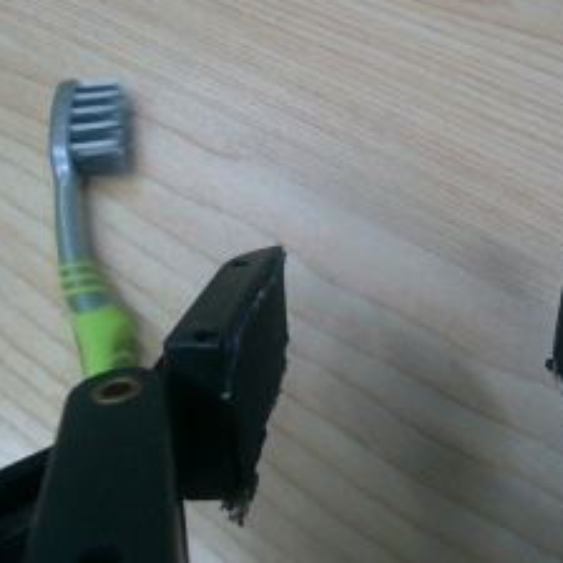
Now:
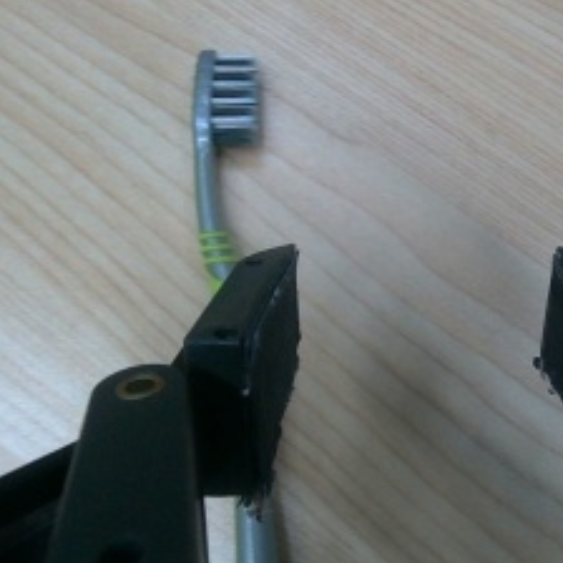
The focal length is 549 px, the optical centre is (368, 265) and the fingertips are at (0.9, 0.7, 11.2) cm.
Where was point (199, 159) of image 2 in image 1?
[60, 188]
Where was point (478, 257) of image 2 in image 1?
[374, 258]
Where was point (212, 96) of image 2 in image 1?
[70, 123]
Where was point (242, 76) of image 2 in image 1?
[105, 101]
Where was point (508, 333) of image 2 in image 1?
[416, 335]
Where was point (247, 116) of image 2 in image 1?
[110, 140]
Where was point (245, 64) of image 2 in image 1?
[109, 89]
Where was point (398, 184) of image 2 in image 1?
[283, 194]
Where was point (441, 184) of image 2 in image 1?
[329, 188]
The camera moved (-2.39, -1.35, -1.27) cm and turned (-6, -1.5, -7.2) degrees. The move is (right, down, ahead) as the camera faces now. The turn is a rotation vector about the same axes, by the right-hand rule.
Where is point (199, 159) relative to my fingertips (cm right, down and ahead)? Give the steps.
Match in image 1: (60, 188)
Lens distortion: small
Without the rotation = (60, 188) rotated by (6, 1.5, 7.2) degrees = (87, 92)
Disparity in x = 87 − 199 = -112 px
Pixels from centre = 87 − 368 = -281 px
Depth = (focal length × move right − pixels from centre × move ahead) / disparity = (549 × (-2.39) − (-281) × (-1.27)) / (-112) = (-1312.11 − 356.87) / (-112) = -1668.98 / (-112) = 14.9 cm
Right of the camera = (x − centre x) × depth / focal length = (199 − 368) × 14.9 / 549 = -4.6 cm
Down from the camera = (y − centre y) × depth / focal length = (159 − 265) × 14.9 / 549 = -2.9 cm
Offset = (right, down, depth) − fingertips = (-4.6, -2.9, 14.9) − (0.9, 0.7, 11.2) = (-5.5, -3.6, 3.7) cm
Between the fingers? no
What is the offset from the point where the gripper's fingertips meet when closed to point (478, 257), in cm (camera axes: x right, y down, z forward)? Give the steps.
Match in image 1: (374, 258)
Lens distortion: small
Without the rotation = (374, 258) rotated by (6, 1.5, 7.2) degrees = (393, 202)
Disparity in x = 393 − 478 = -85 px
Pixels from centre = 393 − 368 = 25 px
Depth = (focal length × move right − pixels from centre × move ahead) / disparity = (549 × (-2.39) − 25 × (-1.27)) / (-85) = (-1312.11 − (-31.75)) / (-85) = -1280.36 / (-85) = 15.1 cm
Right of the camera = (x − centre x) × depth / focal length = (478 − 368) × 15.1 / 549 = 3.0 cm
Down from the camera = (y − centre y) × depth / focal length = (257 − 265) × 15.1 / 549 = -0.2 cm
Offset = (right, down, depth) − fingertips = (3.0, -0.2, 15.1) − (0.9, 0.7, 11.2) = (2.1, -0.9, 3.9) cm
Between the fingers? no
